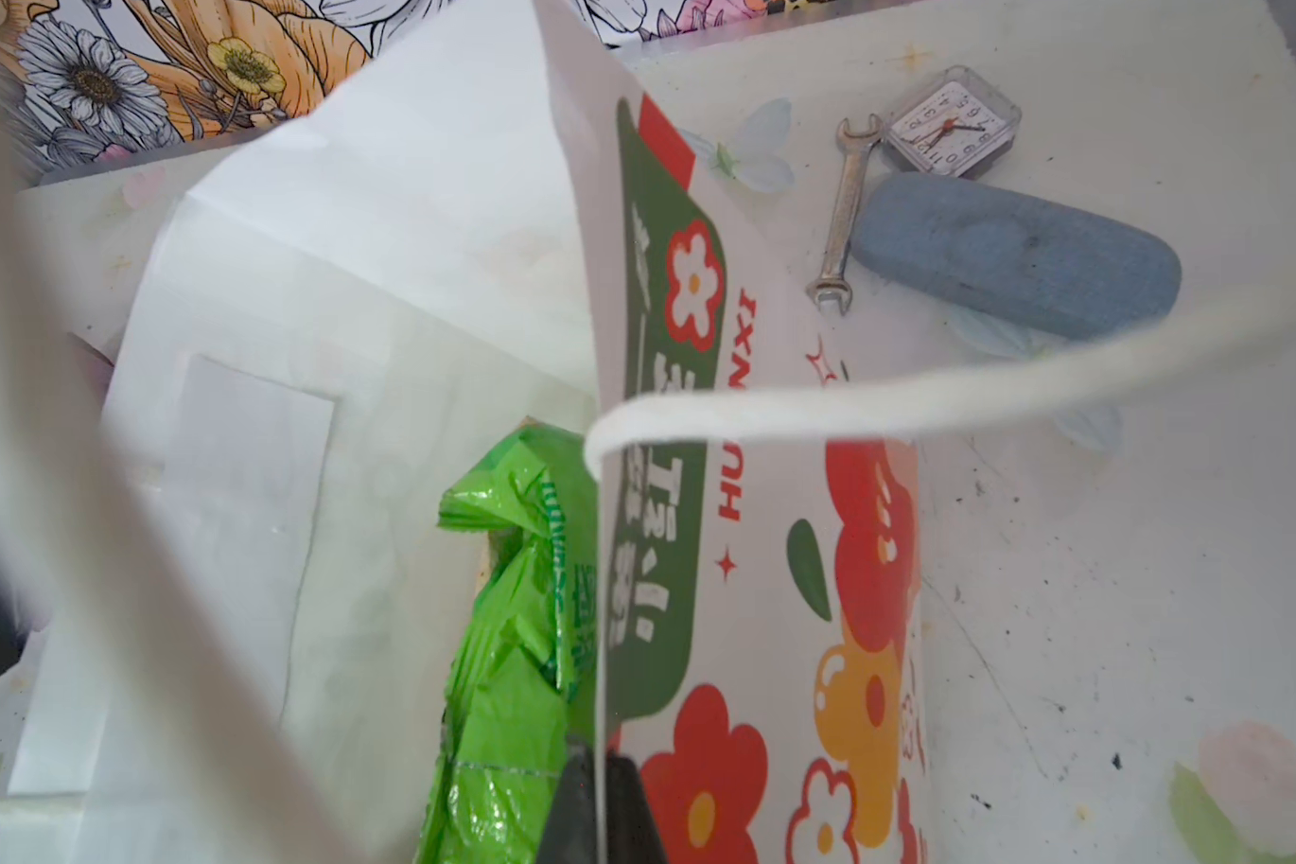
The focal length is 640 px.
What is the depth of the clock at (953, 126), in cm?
41.0
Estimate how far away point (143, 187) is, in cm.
64.0
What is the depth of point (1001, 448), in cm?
34.0
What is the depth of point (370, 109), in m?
0.12
